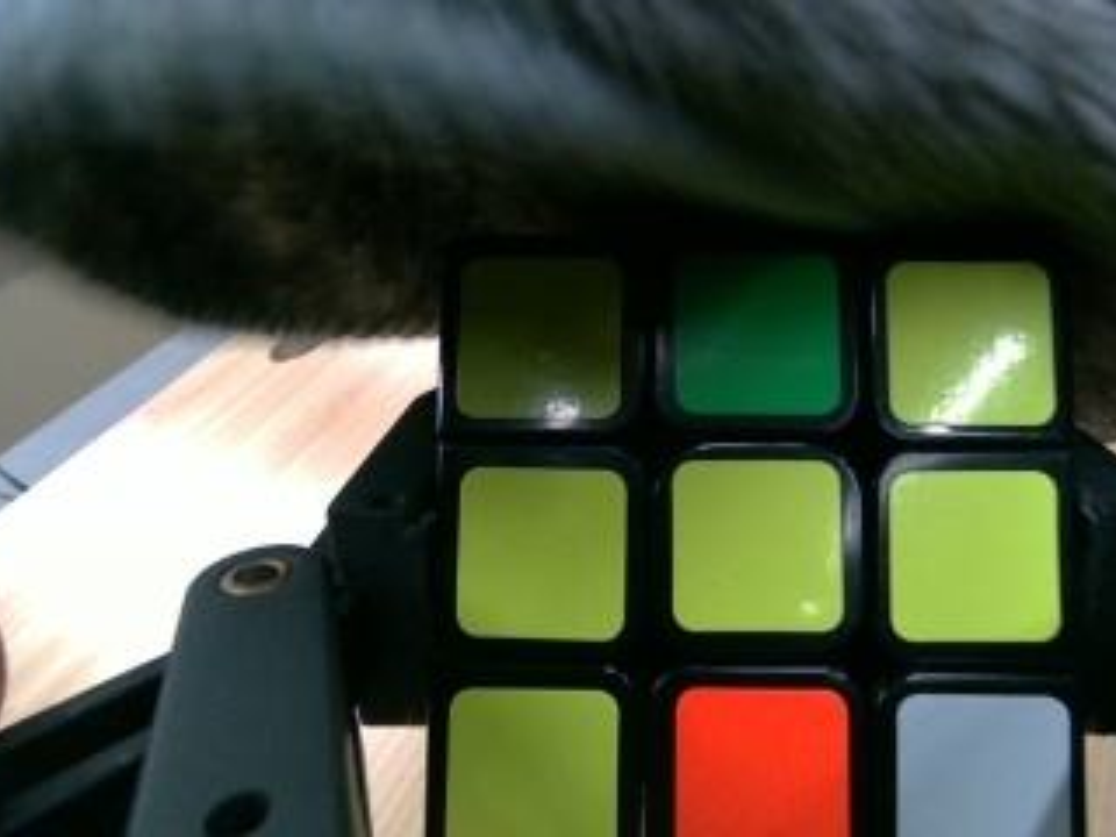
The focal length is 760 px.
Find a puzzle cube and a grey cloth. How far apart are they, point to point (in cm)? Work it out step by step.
Puzzle cube: at (758, 538), depth ≈ 7.4 cm
Grey cloth: at (880, 120), depth ≈ 7.3 cm
Gap in the image plane ≈ 4.2 cm
Depth gap = 7.4 − 7.3 = 0.1 cm
Total distance = √(gap in the image plane² + depth gap²) = √(4.2² + 0.1²) = 4.2 cm
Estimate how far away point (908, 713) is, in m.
0.071
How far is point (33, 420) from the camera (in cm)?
132.0
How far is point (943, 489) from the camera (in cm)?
7.3
